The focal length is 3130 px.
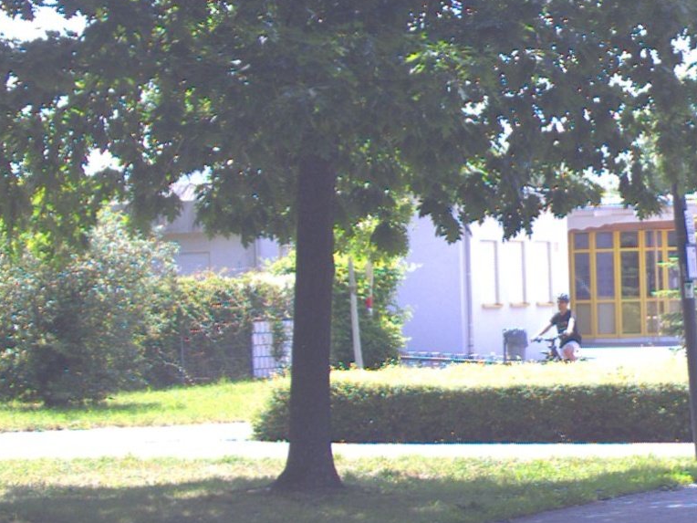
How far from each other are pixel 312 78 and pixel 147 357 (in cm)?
2160

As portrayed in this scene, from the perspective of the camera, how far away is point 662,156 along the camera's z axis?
92.0 feet

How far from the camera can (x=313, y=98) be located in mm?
21048

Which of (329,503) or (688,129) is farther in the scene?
(688,129)

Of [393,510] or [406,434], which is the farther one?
[406,434]

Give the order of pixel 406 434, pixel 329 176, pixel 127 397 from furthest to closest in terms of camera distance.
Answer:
pixel 127 397
pixel 406 434
pixel 329 176

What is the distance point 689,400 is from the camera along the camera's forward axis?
33239mm

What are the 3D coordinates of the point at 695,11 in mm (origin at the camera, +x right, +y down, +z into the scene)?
(2599, -1862, 23408)

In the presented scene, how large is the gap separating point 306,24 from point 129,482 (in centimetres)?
599

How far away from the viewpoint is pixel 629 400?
3337cm

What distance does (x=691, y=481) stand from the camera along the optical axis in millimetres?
26531

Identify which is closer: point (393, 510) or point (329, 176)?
point (393, 510)

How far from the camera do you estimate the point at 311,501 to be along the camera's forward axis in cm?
2465

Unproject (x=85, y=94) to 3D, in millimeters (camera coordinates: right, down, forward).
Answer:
(-2212, -1399, 26601)

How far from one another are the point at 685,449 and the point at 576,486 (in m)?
4.79

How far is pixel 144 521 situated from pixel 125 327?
1924 cm

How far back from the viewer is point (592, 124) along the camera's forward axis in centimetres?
2379

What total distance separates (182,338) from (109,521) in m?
27.0

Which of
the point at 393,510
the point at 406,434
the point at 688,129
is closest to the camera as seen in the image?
the point at 393,510

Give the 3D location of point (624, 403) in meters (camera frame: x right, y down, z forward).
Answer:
(2.97, 1.52, 33.47)

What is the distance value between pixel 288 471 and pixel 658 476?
3.65 meters

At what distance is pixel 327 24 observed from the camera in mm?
22705

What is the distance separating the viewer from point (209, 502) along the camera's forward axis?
81.4ft
